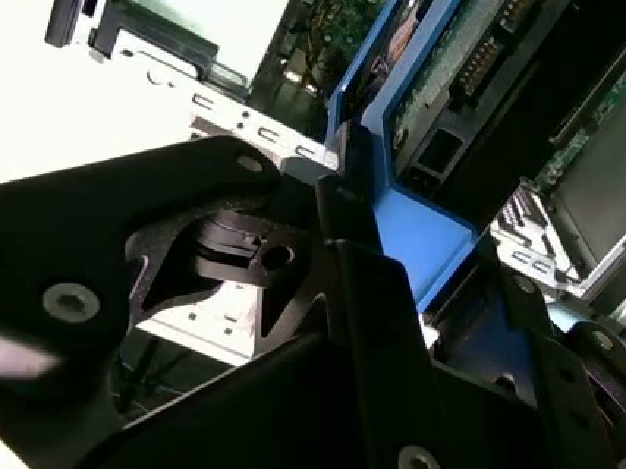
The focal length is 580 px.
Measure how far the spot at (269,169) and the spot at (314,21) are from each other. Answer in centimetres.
The distance from the spot at (269,169) to the spot at (314,21) is 34.9 centimetres.
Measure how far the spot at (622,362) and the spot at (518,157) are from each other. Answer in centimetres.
The distance from the spot at (622,362) to the spot at (518,157) is 4.8 centimetres.
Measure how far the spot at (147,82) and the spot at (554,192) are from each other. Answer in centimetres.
The distance from the spot at (147,82) to the spot at (554,192) is 33.5 centimetres.
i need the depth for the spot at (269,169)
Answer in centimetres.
Looking through the camera, the spot at (269,169) is about 11.1 centimetres away.
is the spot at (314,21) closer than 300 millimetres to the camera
No
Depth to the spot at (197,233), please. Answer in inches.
The spot at (197,233) is at a depth of 4.2 inches.
